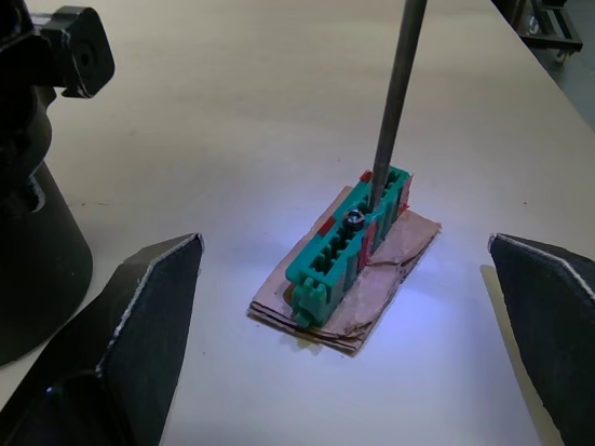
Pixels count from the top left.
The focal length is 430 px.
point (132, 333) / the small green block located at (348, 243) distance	5 cm
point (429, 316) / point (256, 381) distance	4 cm
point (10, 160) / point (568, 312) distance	10 cm
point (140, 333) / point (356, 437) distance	4 cm
